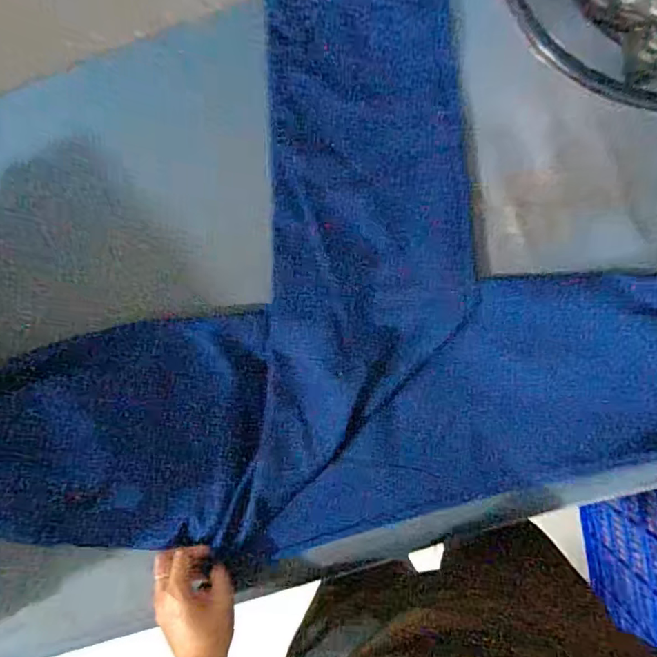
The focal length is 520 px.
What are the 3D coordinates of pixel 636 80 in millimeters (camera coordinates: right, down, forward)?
(297, -235, 513)

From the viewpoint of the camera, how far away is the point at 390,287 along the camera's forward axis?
1.797 feet

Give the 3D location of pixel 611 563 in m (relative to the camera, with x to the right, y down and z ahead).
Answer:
(0.635, 0.526, 1.087)

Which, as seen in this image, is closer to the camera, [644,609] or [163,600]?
[163,600]

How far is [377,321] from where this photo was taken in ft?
1.77

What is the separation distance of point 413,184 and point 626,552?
93.0 centimetres

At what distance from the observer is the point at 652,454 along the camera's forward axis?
481 millimetres

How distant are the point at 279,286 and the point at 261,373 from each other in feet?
0.30

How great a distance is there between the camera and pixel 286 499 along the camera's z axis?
52.4 cm

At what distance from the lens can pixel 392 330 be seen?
1.767 ft

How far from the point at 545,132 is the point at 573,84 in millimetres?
51

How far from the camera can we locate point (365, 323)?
54.2 cm

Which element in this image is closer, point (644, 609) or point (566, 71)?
point (566, 71)

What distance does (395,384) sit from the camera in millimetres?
534

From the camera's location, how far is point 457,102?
0.55 metres

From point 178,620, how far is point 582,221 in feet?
1.80

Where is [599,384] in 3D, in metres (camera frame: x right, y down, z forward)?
(0.271, 0.057, 0.504)

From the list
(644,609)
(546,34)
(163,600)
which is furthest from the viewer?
(644,609)

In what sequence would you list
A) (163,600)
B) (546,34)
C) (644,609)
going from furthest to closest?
(644,609) → (546,34) → (163,600)

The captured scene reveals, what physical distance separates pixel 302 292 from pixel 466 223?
0.18m

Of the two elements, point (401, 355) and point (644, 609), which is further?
point (644, 609)

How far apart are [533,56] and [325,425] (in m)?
0.42

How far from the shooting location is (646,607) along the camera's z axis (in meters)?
0.94
